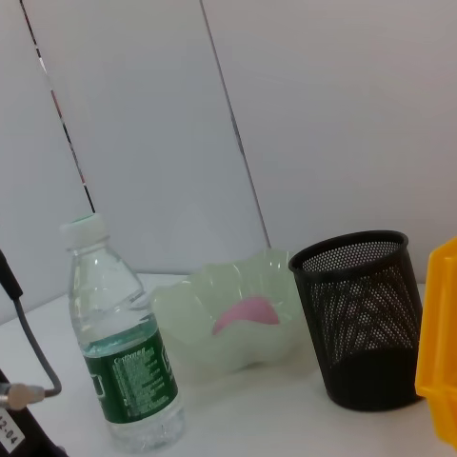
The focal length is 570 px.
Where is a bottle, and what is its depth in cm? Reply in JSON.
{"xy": [115, 327], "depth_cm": 40.8}
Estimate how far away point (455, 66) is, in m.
0.483
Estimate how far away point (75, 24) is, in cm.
87.2
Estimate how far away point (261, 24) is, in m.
0.616
